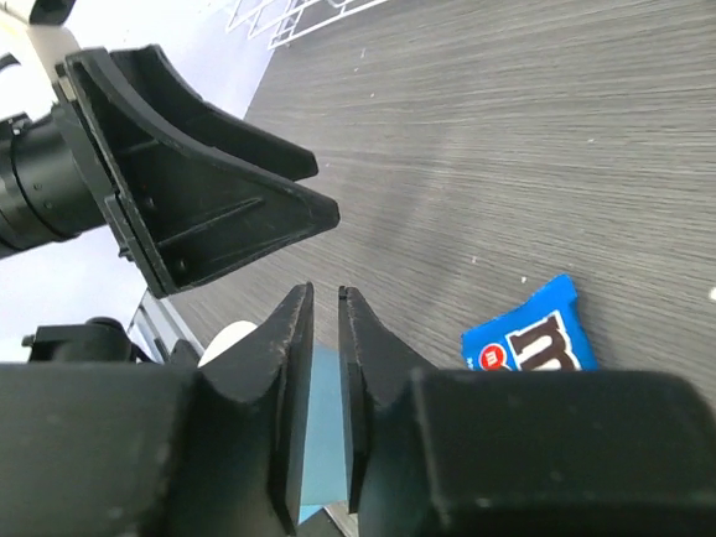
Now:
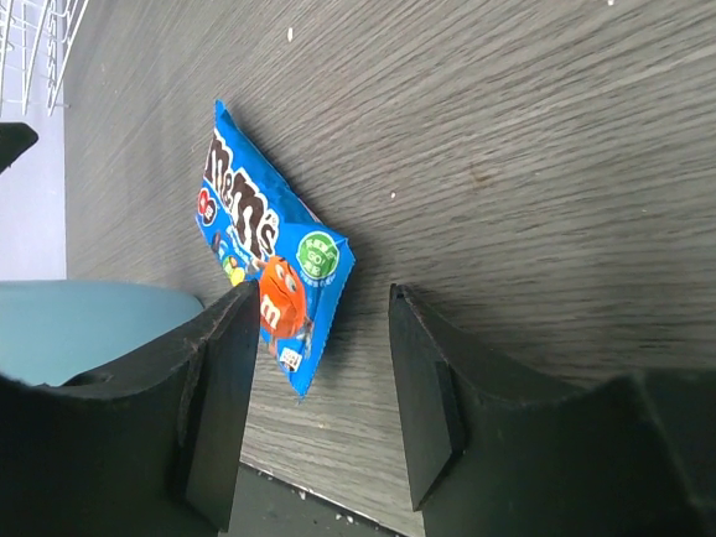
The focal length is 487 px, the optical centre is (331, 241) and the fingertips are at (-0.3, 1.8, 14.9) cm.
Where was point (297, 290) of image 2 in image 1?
out of view
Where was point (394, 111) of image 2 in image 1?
out of view
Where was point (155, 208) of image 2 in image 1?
[379, 260]
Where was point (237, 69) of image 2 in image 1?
[596, 248]
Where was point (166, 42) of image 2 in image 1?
[483, 117]
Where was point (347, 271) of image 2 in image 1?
out of view
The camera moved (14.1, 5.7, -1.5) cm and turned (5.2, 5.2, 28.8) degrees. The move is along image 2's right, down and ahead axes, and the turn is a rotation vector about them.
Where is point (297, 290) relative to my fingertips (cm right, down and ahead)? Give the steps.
Match in image 1: out of view, so can't triangulate
Depth ~ 17.2 cm
Right of the camera = (x - centre x) * depth / focal length = (297 - 331) * 17.2 / 487 = -1.2 cm
Down from the camera = (y - centre y) * depth / focal length = (290 - 241) * 17.2 / 487 = 1.7 cm
From the fingertips = (right, down, depth) - fingertips = (-1.2, 1.7, 17.2) - (-0.3, 1.8, 14.9) = (-0.9, -0.1, 2.3) cm
Between the fingers? no
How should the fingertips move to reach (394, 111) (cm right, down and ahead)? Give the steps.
Match in image 1: out of view, so can't triangulate
Depth ~ 15.6 cm
Right of the camera = (x - centre x) * depth / focal length = (394 - 331) * 15.6 / 487 = 2.0 cm
Down from the camera = (y - centre y) * depth / focal length = (111 - 241) * 15.6 / 487 = -4.2 cm
From the fingertips = (right, down, depth) - fingertips = (2.0, -4.2, 15.6) - (-0.3, 1.8, 14.9) = (2.3, -6.0, 0.7) cm
Between the fingers? no
